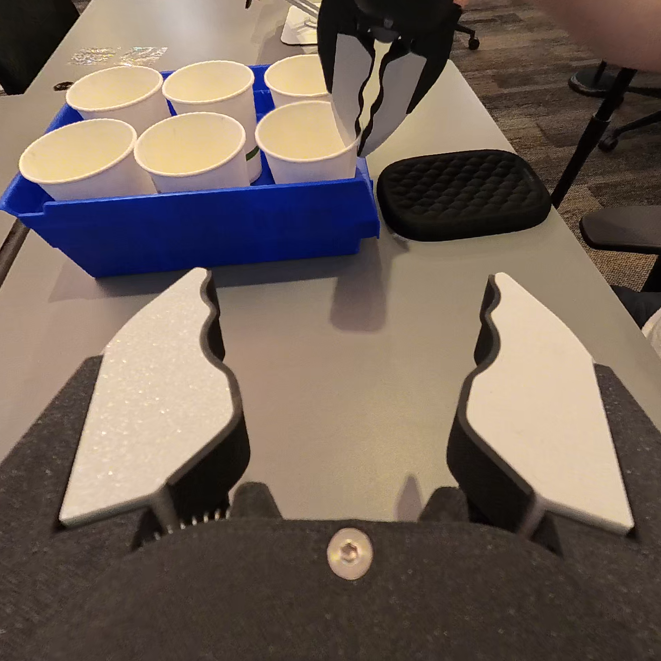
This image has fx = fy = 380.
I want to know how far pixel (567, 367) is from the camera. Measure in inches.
3.3

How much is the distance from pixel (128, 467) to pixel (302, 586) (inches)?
1.4

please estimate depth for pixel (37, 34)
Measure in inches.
36.1

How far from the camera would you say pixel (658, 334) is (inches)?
15.0

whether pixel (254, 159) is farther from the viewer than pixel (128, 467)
Yes.

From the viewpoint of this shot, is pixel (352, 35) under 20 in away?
Yes.

